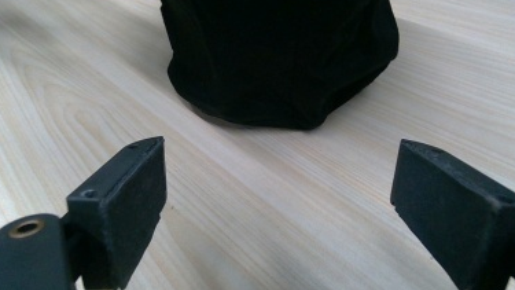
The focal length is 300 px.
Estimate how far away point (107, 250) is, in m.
0.06
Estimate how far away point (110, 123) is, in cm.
20.2
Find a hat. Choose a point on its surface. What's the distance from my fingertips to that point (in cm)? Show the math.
Where the fingertips would meet: pixel (272, 153), depth ≈ 11.2 cm
Hat: pixel (275, 41), depth ≈ 15.2 cm
Forward = object depth - fingertip depth = 15.2 - 11.2 = 4.0 cm
Right of the fingertips ≈ 0.5 cm
Down from the fingertips ≈ -5.4 cm
Straight-line distance = √(forward² + right² + down²) = √(4.0² + 0.5² + (-5.4)²) = 6.7 cm
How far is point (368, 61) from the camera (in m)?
0.18
